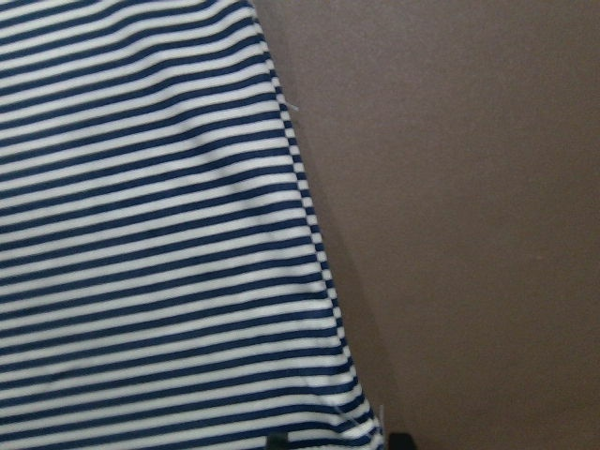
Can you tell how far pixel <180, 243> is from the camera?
About 15.2 cm from the camera.

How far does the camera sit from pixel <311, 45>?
Looks like 15.4 cm.

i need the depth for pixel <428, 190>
The depth is 14.9 cm.

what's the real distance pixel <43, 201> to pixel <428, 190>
Straight line: 13.7 cm.

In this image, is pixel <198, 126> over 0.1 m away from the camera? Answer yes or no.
Yes.

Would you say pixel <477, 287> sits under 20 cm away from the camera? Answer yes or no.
Yes.

